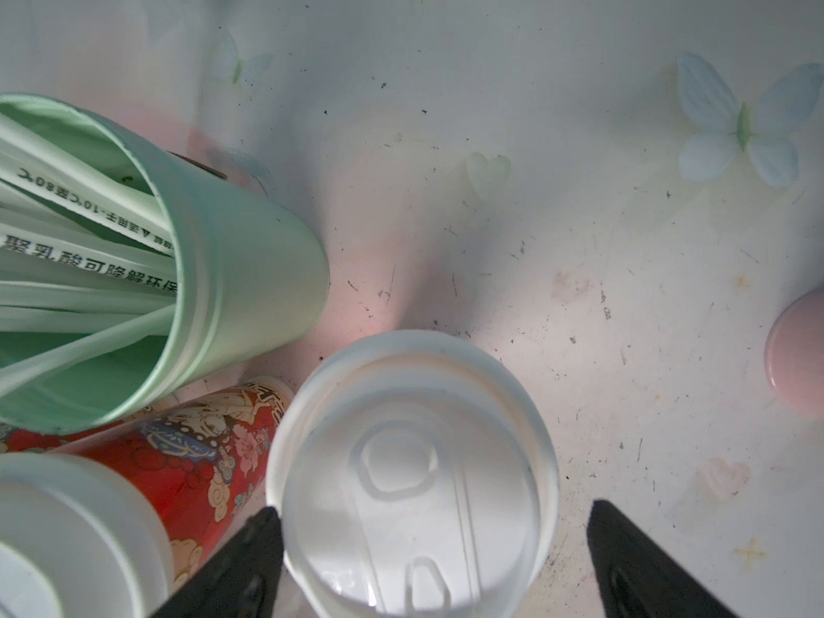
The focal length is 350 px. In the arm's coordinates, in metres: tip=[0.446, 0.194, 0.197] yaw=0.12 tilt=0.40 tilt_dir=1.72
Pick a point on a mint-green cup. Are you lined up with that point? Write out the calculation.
Mint-green cup: at (252, 262)
Spot straight below the gripper: (428, 518)
Gap right in the image ≈ -0.082 m
Gap up in the image ≈ 0.070 m
Image right, in the arm's axes = (cos(yaw), sin(yaw)) = (cos(0.12), sin(0.12)) = (0.993, 0.120)
Image up, in the arm's axes = (-sin(yaw), cos(yaw)) = (-0.120, 0.993)
Move = gap right * image right + gap up * image up = -0.082 * (0.993, 0.120) + 0.070 * (-0.120, 0.993) = (-0.090, 0.060) m
Goal = tip + move = (0.446, 0.194) + (-0.090, 0.060) = (0.356, 0.254) m
Length of the move = sqrt((-0.090)^2 + 0.060^2) = 0.108 m
Lined up (within 0.02 m)? 0.108 >= 0.02, so no
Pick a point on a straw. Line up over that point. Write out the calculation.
Straw: at (35, 367)
Spot straight below the gripper: (428, 518)
Gap right in the image ≈ -0.146 m
Gap up in the image ≈ 0.032 m
Image right, in the arm's axes = (cos(yaw), sin(yaw)) = (cos(0.12), sin(0.12)) = (0.993, 0.120)
Image up, in the arm's axes = (-sin(yaw), cos(yaw)) = (-0.120, 0.993)
Move = gap right * image right + gap up * image up = -0.146 * (0.993, 0.120) + 0.032 * (-0.120, 0.993) = (-0.149, 0.014) m
Goal = tip + move = (0.446, 0.194) + (-0.149, 0.014) = (0.297, 0.208) m
Length of the move = sqrt((-0.149)^2 + 0.014^2) = 0.150 m
Lined up to begin with (within 0.02 m)? 0.150 >= 0.02, so no
